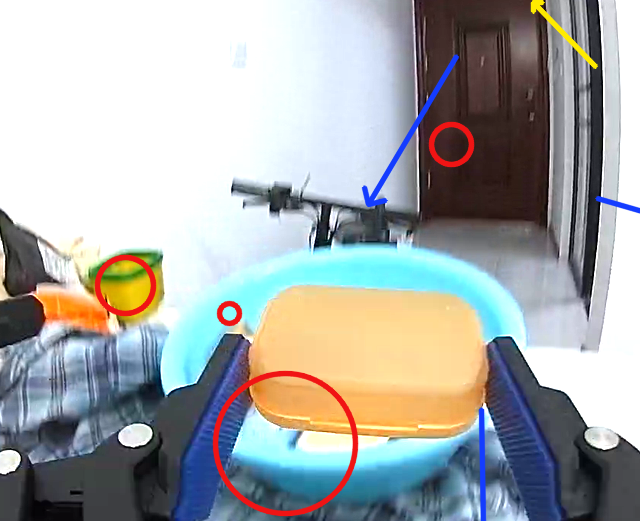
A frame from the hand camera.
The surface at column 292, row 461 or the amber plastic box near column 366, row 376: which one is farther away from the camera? the surface at column 292, row 461
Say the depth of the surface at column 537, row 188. 388.0 centimetres
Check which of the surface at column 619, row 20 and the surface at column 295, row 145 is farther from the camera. the surface at column 295, row 145
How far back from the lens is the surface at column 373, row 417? 10.7 centimetres
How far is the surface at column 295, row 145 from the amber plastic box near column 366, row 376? 190.6 centimetres
